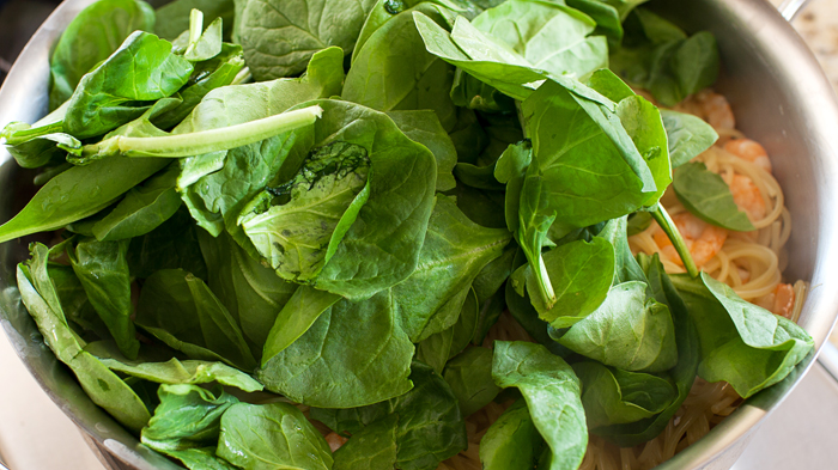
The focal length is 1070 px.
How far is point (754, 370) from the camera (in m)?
0.328
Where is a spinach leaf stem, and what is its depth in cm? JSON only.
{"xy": [675, 239], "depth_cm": 36.8}
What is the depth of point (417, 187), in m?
0.324
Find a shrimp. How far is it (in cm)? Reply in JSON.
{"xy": [692, 237], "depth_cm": 42.2}
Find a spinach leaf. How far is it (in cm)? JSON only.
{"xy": [62, 201], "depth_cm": 33.8}
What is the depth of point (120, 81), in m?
0.336
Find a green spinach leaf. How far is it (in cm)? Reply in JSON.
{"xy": [532, 432], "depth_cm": 32.6}
